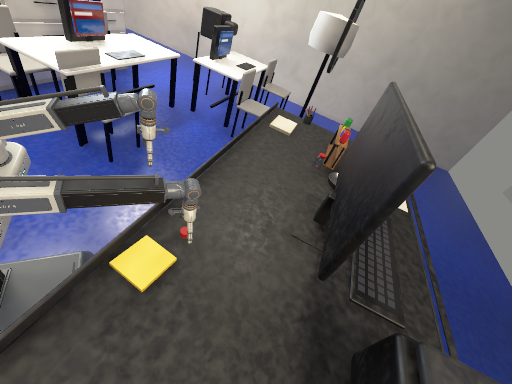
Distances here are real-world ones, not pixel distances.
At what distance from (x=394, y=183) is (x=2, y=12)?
3732mm

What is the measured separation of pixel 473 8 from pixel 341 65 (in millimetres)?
2006

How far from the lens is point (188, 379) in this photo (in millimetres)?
750

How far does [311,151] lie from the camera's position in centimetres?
215.5

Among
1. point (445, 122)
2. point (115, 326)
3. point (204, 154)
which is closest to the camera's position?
point (115, 326)

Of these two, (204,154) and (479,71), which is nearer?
(204,154)

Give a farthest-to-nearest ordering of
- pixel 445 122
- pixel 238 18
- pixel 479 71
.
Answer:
pixel 238 18 → pixel 445 122 → pixel 479 71

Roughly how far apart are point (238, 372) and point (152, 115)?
979 millimetres

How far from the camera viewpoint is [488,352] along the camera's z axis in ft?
6.74

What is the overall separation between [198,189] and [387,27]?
504.9 centimetres

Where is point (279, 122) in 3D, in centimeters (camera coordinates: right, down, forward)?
(23.4, -69.3, 233.9)

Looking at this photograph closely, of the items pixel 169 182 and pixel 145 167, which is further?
pixel 145 167

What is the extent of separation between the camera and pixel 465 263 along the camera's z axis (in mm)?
2879

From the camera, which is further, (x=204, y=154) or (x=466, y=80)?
(x=466, y=80)

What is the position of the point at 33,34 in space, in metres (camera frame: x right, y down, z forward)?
(-2.626, -1.859, 2.768)

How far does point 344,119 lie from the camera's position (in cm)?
522.8

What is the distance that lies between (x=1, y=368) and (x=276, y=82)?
223.21 inches

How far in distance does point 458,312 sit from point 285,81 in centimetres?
488.0

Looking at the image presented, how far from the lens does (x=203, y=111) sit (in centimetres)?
383.1

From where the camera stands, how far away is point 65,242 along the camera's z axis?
1.71 metres

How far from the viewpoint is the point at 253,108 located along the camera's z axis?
3.25 metres

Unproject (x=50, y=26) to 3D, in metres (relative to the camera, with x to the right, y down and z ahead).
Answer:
(-2.525, -2.033, 2.881)

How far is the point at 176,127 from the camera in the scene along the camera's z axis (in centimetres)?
325.3
